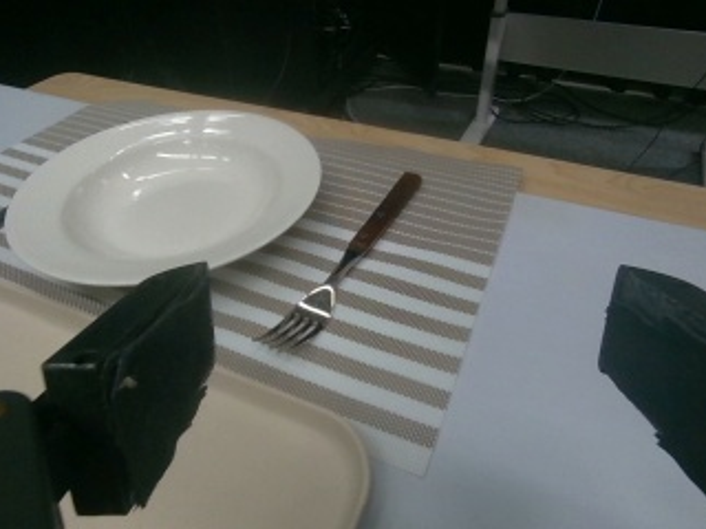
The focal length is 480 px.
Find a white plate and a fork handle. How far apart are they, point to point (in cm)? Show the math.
White plate: pixel (168, 192), depth ≈ 37.6 cm
Fork handle: pixel (407, 186), depth ≈ 37.4 cm
Gap across the image ≈ 18.7 cm
Depth gap = 37.6 − 37.4 = 0.2 cm
Total distance = √(gap across the image² + depth gap²) = √(18.7² + 0.2²) = 18.7 cm
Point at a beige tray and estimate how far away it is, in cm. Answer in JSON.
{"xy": [270, 468], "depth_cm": 22.1}
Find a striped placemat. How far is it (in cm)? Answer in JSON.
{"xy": [378, 369], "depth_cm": 26.2}
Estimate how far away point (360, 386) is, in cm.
25.4
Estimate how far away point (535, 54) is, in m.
1.521
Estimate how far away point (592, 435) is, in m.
0.233
